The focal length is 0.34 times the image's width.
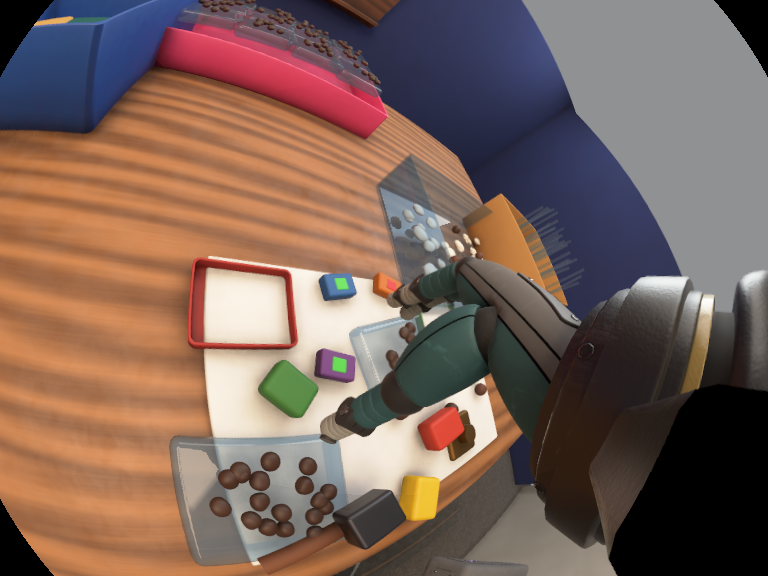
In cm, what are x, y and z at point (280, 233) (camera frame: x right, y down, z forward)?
(-16.7, -8.8, 39.8)

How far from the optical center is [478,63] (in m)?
1.290

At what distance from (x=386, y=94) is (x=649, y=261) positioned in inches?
87.75

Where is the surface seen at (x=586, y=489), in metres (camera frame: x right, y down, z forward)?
(0.031, 0.031, 0.023)

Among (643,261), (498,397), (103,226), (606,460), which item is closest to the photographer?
(606,460)

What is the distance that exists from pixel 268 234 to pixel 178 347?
21.9cm

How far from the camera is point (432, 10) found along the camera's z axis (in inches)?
35.95

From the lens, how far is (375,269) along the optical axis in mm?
516

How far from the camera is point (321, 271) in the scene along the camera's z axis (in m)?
0.425

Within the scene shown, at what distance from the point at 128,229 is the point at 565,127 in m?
2.799

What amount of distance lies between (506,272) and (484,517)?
86.82 inches

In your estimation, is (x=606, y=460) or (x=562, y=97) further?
(x=562, y=97)

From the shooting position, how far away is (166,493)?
0.148 m

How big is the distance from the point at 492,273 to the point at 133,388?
0.338 m

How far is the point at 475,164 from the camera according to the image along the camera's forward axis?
7.600 ft

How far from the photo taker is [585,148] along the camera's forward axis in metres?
1.554

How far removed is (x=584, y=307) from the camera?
1582 millimetres

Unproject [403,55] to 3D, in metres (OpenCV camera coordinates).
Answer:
(0.124, -1.476, 1.216)

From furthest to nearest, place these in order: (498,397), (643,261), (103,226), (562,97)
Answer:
(562,97) → (643,261) → (498,397) → (103,226)

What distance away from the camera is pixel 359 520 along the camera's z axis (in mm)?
197

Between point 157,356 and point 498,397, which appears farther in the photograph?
point 498,397

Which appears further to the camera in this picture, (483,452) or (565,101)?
(565,101)

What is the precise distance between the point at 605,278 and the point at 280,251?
209.9 cm
